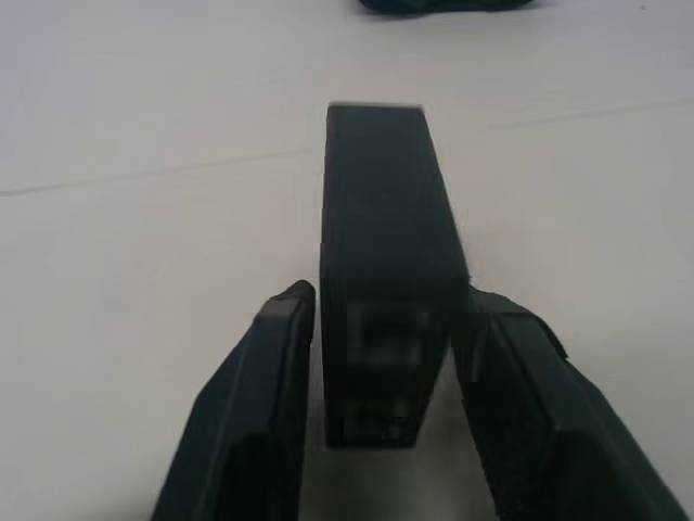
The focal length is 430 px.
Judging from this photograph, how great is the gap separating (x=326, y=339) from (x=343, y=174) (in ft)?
0.118

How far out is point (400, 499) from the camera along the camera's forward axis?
8.0 cm

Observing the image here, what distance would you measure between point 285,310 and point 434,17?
275mm

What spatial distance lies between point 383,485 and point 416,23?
0.930 ft

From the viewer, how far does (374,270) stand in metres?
0.075

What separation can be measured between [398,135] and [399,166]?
0.012 meters

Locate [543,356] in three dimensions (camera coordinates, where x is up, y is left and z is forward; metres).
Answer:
(-0.015, -0.031, 0.067)

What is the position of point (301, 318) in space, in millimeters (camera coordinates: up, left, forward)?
(-11, 9, 84)

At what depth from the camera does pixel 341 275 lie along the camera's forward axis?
0.074m

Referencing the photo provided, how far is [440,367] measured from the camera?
3.28 inches

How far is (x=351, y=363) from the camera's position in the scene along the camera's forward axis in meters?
0.083

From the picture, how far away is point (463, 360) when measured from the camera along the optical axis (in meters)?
0.088

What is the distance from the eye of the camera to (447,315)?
0.253ft

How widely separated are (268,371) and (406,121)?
71mm

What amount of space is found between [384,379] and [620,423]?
4.0cm

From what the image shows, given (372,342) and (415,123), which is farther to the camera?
(415,123)

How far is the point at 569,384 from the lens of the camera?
6.3 cm

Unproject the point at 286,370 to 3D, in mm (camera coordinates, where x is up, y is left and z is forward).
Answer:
(-17, 10, 69)

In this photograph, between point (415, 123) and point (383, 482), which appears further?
point (415, 123)

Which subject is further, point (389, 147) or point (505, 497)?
point (389, 147)

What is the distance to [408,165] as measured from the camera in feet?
0.311
